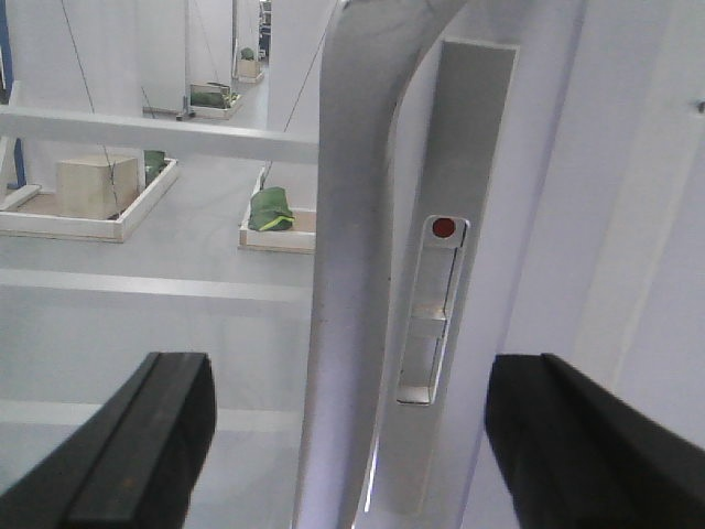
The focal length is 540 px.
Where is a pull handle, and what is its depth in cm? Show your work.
Location: (444, 234)
Opposite edges: (411, 307), (452, 314)
Apparent size = √((452 - 411)² + (314 - 307)²) = 42 px
Physical size ≈ 1.7 cm
Depth = focal length × physical size / apparent size = 540 × 1.7 / 42 = 21.9 cm
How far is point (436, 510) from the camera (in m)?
0.254
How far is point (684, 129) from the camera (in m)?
0.204
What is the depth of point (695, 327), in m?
0.235
